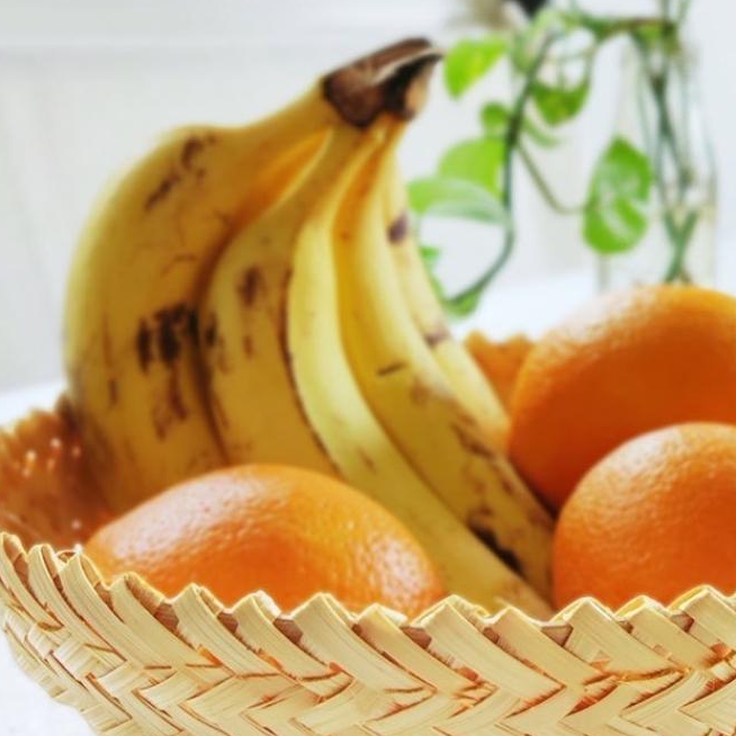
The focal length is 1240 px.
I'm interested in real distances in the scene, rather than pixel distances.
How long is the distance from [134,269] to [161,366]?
0.13 ft

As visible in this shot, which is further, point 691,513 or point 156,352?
point 156,352

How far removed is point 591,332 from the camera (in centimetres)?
49

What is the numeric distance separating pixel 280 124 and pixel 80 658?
0.28 meters

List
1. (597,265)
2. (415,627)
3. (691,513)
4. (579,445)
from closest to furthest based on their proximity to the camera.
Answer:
(415,627), (691,513), (579,445), (597,265)

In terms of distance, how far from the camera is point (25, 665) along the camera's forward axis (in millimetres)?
341

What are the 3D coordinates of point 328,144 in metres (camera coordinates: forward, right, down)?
(0.52, -0.02, -0.09)

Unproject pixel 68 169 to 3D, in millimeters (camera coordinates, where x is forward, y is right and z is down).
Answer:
(1129, -266, -176)

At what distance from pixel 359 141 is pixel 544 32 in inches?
14.6

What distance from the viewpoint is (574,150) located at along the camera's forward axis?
1.61 m

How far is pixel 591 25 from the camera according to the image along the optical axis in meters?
0.80

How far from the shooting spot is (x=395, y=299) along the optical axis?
57 cm

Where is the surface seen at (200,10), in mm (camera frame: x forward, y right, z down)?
(1389, -182, -391)

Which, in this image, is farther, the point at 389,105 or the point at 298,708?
the point at 389,105

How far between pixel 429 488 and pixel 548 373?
0.07m

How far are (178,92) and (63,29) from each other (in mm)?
158

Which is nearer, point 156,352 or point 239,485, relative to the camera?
point 239,485

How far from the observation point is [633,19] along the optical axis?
822mm

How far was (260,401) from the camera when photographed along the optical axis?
509 millimetres

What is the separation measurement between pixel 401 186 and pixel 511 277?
978mm

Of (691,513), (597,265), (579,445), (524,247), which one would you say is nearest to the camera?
(691,513)

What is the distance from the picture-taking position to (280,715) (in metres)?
0.28

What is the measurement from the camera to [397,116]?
509mm
